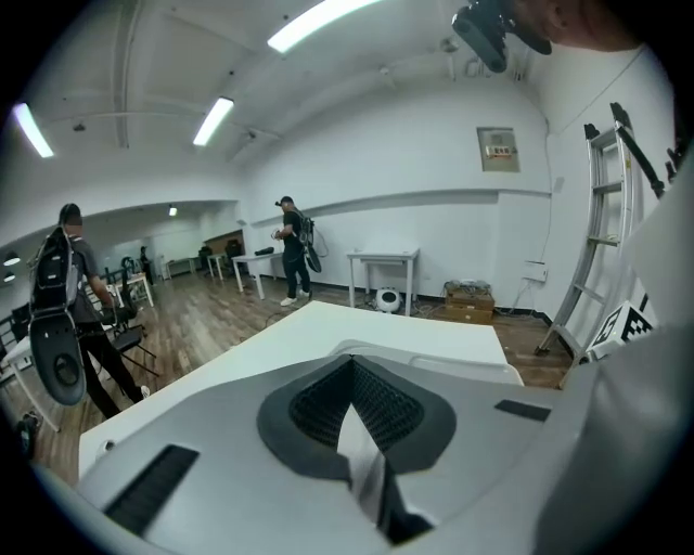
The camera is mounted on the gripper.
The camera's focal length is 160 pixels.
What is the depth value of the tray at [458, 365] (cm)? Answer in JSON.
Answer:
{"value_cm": 17.2}
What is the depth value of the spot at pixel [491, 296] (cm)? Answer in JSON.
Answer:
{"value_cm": 152.4}
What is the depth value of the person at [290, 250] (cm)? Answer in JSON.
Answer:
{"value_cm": 228.4}
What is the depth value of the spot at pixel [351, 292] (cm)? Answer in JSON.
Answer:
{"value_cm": 210.5}
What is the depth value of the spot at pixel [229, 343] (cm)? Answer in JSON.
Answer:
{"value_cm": 145.7}
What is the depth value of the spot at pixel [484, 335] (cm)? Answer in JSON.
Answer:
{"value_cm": 32.2}
